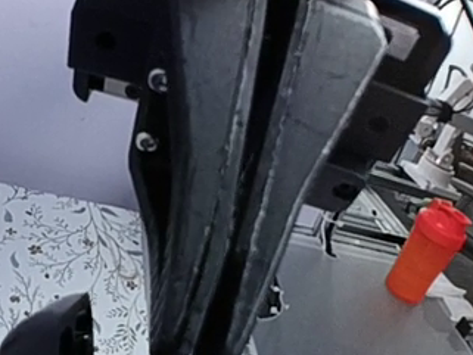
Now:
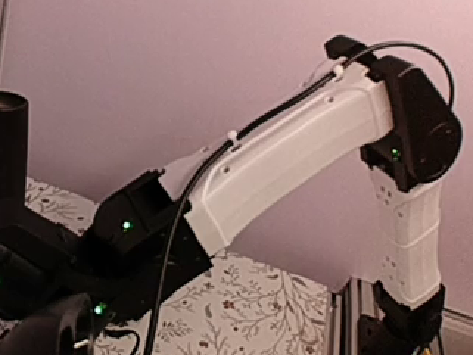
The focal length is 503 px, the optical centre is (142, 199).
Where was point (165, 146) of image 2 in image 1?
out of view
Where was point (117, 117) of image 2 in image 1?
out of view
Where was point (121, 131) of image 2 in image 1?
out of view
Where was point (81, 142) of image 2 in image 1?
out of view
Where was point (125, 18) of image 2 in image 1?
out of view
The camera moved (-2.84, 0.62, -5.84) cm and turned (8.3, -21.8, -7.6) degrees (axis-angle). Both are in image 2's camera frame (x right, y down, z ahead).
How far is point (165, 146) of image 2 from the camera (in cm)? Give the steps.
Same point in image 1: out of view, so can't triangulate
Estimated depth ≈ 83.9 cm
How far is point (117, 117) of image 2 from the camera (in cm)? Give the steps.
Same point in image 1: out of view, so can't triangulate
Estimated depth ≈ 85.3 cm
